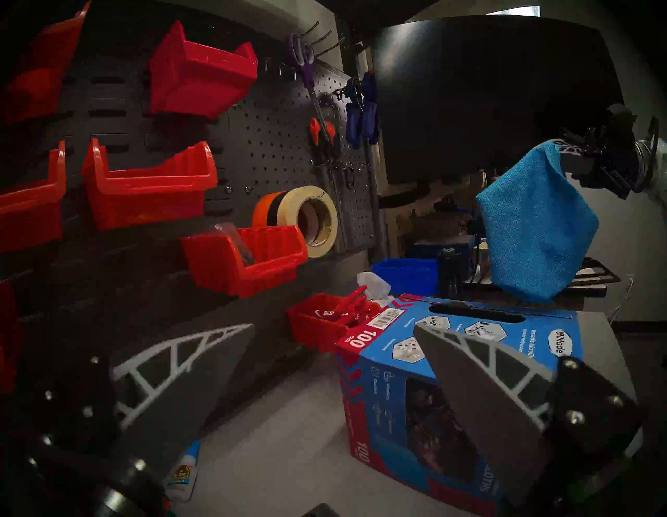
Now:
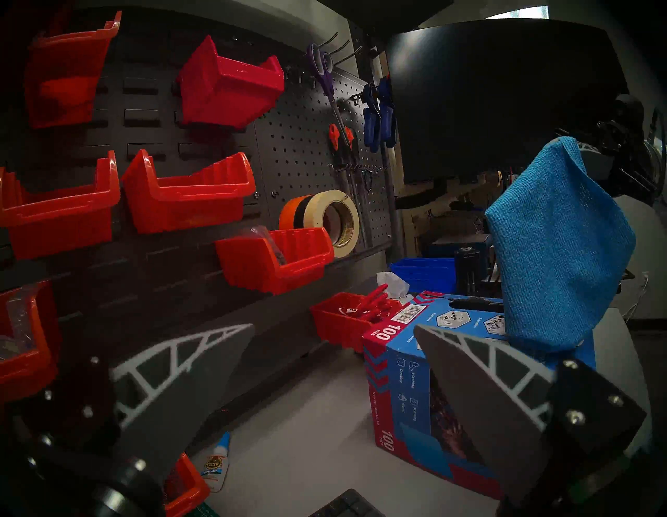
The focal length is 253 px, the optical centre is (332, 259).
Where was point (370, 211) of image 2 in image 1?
[351, 210]
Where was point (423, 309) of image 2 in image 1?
[401, 313]
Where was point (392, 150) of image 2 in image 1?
[376, 147]
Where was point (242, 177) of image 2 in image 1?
[203, 168]
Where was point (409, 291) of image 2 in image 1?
[390, 292]
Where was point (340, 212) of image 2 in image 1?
[318, 210]
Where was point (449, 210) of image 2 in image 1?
[432, 210]
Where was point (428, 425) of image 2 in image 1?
[404, 439]
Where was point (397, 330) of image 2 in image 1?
[373, 336]
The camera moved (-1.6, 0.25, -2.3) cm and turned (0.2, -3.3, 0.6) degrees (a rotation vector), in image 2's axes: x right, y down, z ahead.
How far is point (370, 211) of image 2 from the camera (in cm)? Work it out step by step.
In image 1: (351, 210)
Lens distortion: small
With the camera's turn undone = (351, 210) rotated by (-0.2, 3.3, -0.6) degrees = (365, 210)
Shift in x = 365 - 370 = -5 px, too small to triangulate
Estimated depth ≈ 71.8 cm
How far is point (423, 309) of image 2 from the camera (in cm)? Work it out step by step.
In image 1: (401, 313)
Lens distortion: small
With the camera's turn undone = (401, 313) rotated by (-0.2, 3.3, -0.6) degrees = (418, 314)
Shift in x = 418 - 423 = -5 px, too small to triangulate
Estimated depth ≈ 35.3 cm
